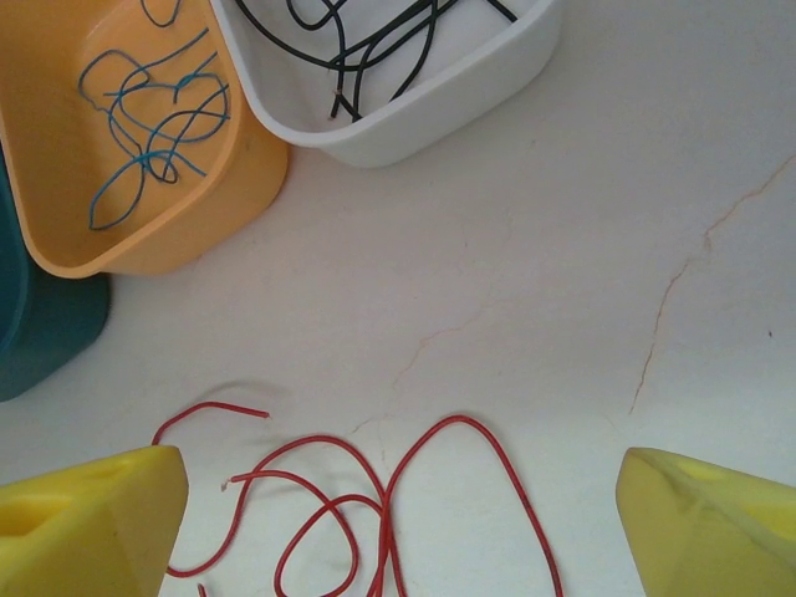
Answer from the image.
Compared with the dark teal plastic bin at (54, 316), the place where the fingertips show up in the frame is lower.
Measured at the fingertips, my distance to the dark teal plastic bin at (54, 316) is 0.291m.
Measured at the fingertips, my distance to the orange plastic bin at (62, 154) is 0.354m.
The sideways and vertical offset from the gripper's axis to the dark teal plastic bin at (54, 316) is 0.211m to the left and 0.070m down.
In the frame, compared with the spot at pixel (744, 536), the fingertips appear higher.
